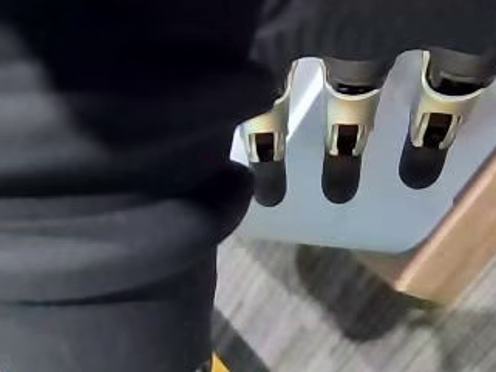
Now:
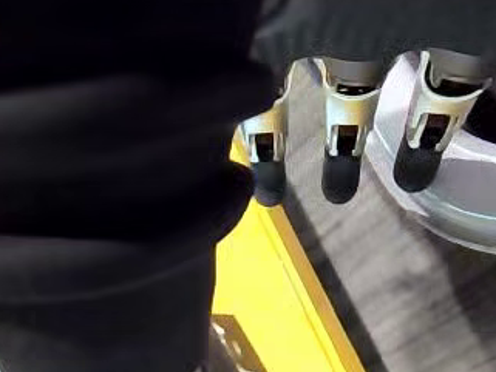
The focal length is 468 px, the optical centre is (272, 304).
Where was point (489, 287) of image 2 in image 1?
[374, 323]
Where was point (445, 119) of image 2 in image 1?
on the gripper
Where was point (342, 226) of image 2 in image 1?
[248, 304]
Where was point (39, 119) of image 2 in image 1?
on the gripper
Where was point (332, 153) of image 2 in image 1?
on the gripper
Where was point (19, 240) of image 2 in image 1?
on the gripper
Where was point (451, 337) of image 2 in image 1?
out of view
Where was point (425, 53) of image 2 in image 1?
on the gripper
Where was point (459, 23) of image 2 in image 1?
on the gripper
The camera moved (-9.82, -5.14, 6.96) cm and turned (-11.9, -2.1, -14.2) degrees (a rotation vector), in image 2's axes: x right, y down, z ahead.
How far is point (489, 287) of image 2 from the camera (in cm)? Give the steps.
Same point in image 1: (374, 323)
Lens distortion: small
With the camera's turn undone = (374, 323) rotated by (11.9, 2.1, 14.2) degrees = (397, 253)
Shift in x = 397 - 489 = -92 px
Pixels from centre = 397 - 272 = 125 px
Depth = (focal length × move right - pixels from centre × move ahead) / shift = (468 × (-9.82) - 125 × 6.96) / (-92) = (-4595.76 - 870) / (-92) = -5465.76 / (-92) = 59.4 cm
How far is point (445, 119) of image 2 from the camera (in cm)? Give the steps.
Same point in image 1: it moves with the camera, so can't triangulate
Estimated depth ≈ 12.1 cm
